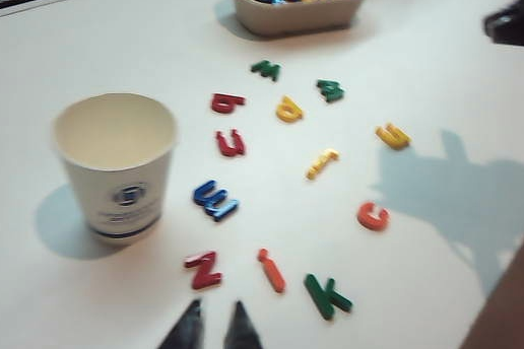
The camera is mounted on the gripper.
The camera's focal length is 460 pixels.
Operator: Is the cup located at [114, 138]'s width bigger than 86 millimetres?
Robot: No
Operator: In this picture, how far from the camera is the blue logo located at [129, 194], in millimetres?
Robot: About 275 millimetres
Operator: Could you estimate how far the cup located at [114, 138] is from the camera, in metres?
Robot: About 0.321 metres
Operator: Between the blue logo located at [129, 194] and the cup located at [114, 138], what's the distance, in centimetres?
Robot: About 6.1 centimetres
